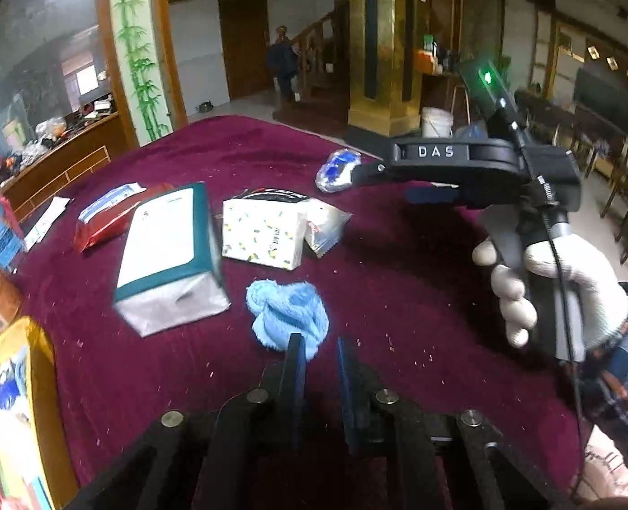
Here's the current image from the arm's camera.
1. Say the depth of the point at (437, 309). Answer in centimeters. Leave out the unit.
20.7
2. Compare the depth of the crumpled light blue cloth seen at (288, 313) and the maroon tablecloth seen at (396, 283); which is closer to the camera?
crumpled light blue cloth
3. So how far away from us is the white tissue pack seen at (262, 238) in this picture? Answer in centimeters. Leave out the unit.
23.4
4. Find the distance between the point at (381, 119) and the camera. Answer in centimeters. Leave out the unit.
194.8
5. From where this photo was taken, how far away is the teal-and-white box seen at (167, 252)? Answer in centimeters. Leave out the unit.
19.3
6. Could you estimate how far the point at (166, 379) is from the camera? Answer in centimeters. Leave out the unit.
17.3
